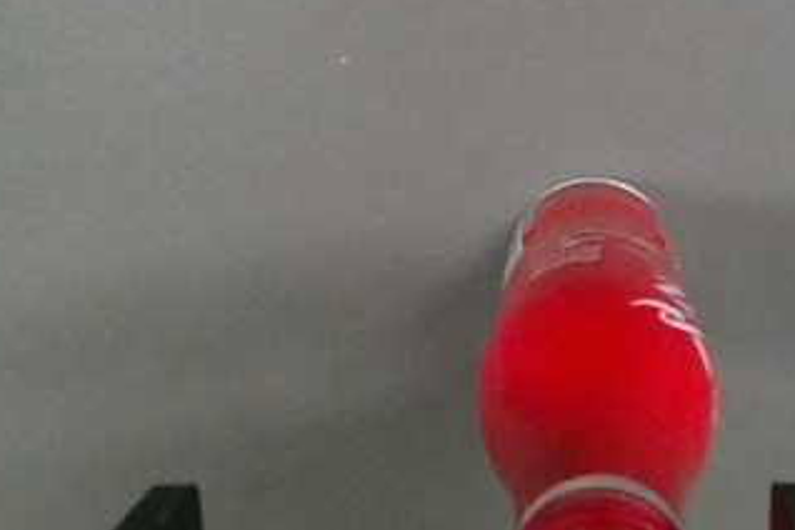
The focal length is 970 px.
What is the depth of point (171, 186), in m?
0.301
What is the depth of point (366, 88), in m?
0.294
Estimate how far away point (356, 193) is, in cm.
30.1
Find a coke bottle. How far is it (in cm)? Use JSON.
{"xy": [593, 363], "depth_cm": 17.3}
